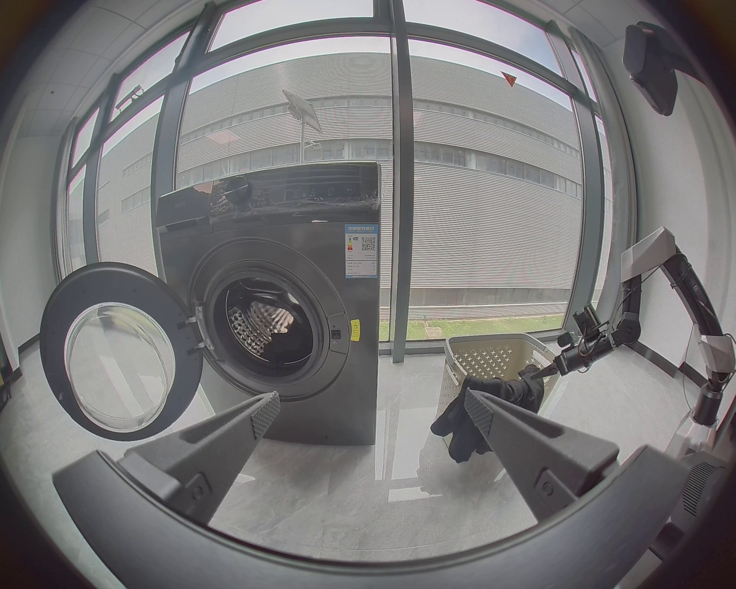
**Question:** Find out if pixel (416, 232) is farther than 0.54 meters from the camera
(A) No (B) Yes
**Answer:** (B)

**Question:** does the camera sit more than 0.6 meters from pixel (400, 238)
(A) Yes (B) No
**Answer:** (A)

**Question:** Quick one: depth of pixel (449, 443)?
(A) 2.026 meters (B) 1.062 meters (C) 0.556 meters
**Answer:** (C)

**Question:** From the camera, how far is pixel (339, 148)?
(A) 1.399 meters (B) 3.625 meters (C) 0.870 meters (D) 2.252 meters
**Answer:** (C)

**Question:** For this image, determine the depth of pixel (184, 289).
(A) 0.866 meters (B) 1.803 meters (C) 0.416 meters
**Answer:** (C)

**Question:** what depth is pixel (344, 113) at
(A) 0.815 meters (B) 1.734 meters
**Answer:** (A)

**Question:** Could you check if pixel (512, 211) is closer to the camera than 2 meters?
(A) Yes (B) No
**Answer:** (A)

